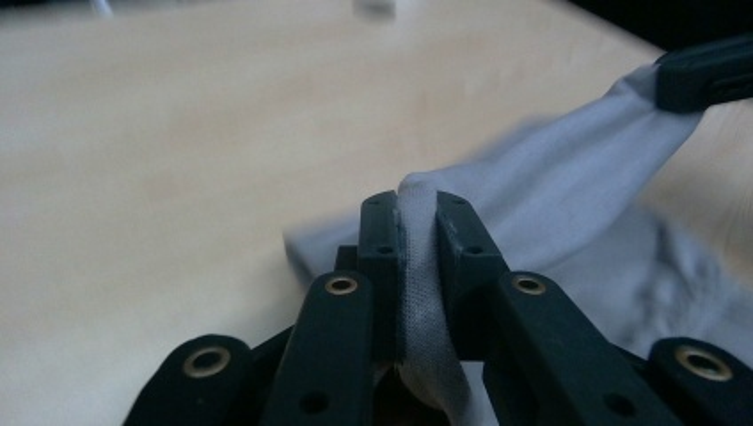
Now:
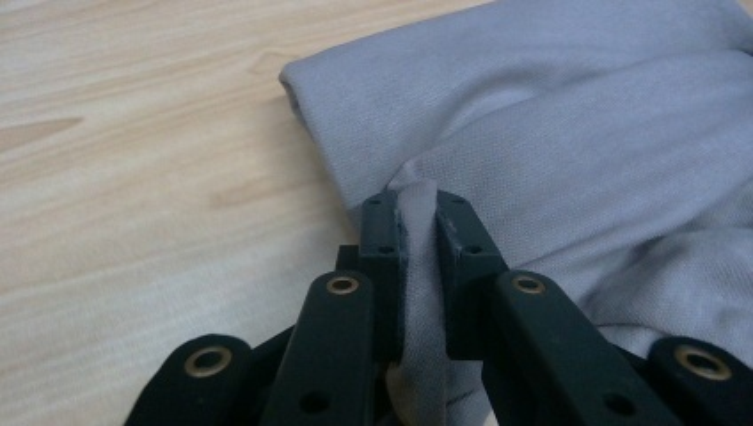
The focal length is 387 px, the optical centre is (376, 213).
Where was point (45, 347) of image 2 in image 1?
[60, 276]
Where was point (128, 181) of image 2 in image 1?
[101, 196]
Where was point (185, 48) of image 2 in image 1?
[131, 125]
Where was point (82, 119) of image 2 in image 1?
[67, 167]
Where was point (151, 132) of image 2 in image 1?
[113, 170]
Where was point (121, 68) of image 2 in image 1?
[90, 138]
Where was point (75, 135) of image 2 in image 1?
[64, 176]
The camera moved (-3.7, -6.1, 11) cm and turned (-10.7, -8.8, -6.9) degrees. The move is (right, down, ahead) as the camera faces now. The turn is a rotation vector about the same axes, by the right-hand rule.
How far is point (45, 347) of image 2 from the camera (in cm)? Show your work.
In image 1: (60, 276)
Lens distortion: small
Without the rotation = (60, 276) rotated by (10.7, 8.8, 6.9) degrees = (149, 170)
Shift in y = 170 - 347 = -177 px
Pixels from centre = 170 - 213 = -43 px
Depth = (focal length × move down - pixels from centre × move ahead) / shift = (387 × (-6.1) - (-43) × 11) / (-177) = (-2360.7 - (-473)) / (-177) = -1887.7 / (-177) = 10.7 cm
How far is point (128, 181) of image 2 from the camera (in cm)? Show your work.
In image 1: (101, 196)
Lens distortion: small
Without the rotation = (101, 196) rotated by (10.7, 8.8, 6.9) degrees = (183, 99)
Shift in y = 99 - 181 = -82 px
Pixels from centre = 99 - 213 = -114 px
Depth = (focal length × move down - pixels from centre × move ahead) / shift = (387 × (-6.1) - (-114) × 11) / (-82) = (-2360.7 - (-1254)) / (-82) = -1106.7 / (-82) = 13.5 cm
